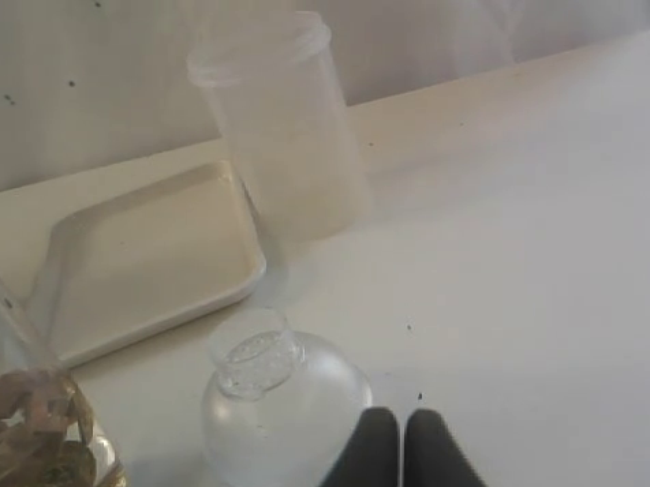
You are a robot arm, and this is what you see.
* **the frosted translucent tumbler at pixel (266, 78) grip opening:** 3 inches
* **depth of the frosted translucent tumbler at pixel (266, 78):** 17 inches
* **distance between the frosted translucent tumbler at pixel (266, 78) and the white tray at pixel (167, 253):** 7 inches
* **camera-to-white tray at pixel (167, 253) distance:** 22 inches
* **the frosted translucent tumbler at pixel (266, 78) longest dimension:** 6 inches
